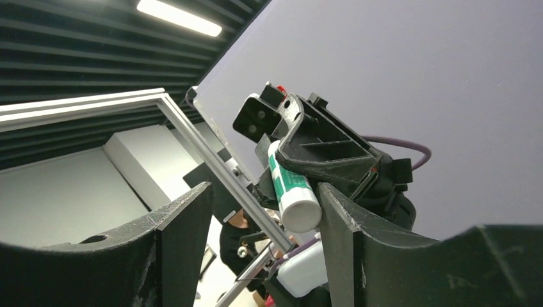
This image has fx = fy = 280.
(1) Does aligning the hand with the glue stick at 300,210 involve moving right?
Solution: Yes.
